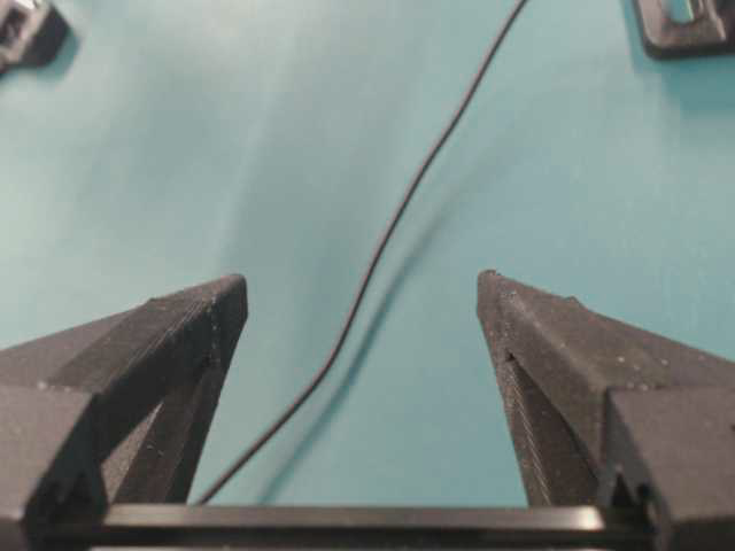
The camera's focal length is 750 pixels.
> For this image, determine the depth of point (709, 457).
[1] 4 cm [2] 7 cm
[2] 7 cm
> how far between point (248, 140) and point (41, 136)
[1] 122 cm [2] 13 cm [3] 57 cm [4] 27 cm
[2] 13 cm
> Next: depth of point (41, 136) minus depth of point (327, 339).
[1] 11 cm [2] 20 cm
[1] 11 cm
> camera to point (45, 208) distance pls
[1] 18 cm [2] 39 cm [3] 9 cm
[2] 39 cm
> Tell me: point (136, 178) or point (539, 349), which is nearer the camera?
[1] point (539, 349) [2] point (136, 178)
[1] point (539, 349)
